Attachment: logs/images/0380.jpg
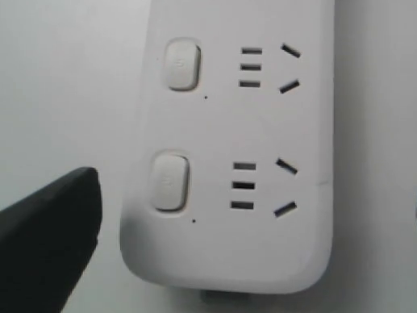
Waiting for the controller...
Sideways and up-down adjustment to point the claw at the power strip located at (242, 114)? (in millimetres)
Left 6 mm, up 25 mm
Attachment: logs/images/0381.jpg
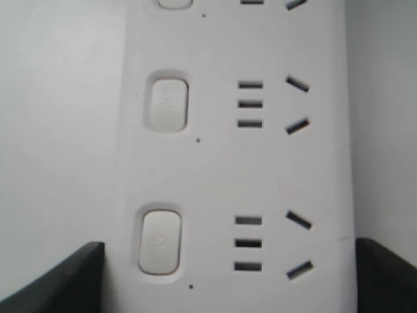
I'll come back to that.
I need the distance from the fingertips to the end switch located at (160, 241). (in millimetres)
30 mm
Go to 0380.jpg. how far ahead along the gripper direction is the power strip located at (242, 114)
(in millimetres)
14 mm
